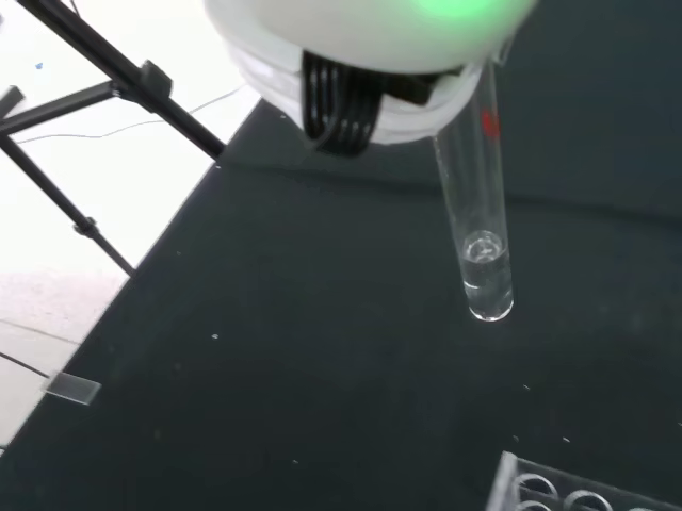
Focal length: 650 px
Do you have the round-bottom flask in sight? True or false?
False.
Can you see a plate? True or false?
False.
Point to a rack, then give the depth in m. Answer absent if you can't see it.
(577, 492), 0.29 m
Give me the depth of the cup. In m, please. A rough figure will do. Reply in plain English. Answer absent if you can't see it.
absent
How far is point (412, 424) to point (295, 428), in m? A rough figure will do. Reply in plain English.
The actual distance between point (412, 424) and point (295, 428) is close to 0.08 m.
